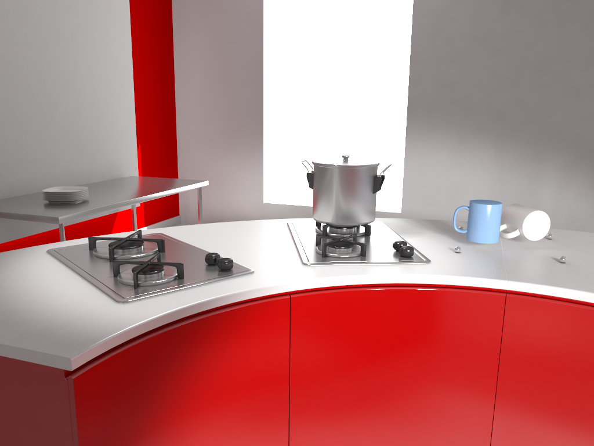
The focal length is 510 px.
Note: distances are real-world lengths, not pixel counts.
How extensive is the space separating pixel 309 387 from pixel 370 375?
0.46 ft

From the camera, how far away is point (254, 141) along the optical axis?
17.0 feet

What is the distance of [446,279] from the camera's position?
110cm

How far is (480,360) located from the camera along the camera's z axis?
44.1 inches

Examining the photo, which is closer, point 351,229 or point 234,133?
point 351,229

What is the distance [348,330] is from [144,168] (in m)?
4.24

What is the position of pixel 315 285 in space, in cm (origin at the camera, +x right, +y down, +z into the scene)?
(4, 13, 107)

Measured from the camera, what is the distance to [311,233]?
1445 millimetres

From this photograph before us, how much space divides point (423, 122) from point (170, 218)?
2761 mm

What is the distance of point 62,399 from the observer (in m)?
0.73

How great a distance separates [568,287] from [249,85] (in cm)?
443

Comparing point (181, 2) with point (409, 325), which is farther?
point (181, 2)

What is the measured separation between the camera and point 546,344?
106cm

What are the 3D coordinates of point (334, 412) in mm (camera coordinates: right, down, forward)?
(83, 421, 1147)

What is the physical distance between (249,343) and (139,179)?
3263 mm

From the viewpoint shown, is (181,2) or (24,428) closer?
(24,428)

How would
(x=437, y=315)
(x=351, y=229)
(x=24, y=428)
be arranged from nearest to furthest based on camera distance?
(x=24, y=428) < (x=437, y=315) < (x=351, y=229)

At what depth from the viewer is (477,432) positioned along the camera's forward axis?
1155 mm

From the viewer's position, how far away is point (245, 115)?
203 inches

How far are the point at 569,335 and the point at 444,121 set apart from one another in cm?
377

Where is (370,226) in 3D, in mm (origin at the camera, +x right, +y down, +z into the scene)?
(204, 10, 1416)

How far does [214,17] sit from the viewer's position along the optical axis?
5.07 metres

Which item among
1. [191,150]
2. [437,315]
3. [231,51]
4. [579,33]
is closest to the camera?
[437,315]
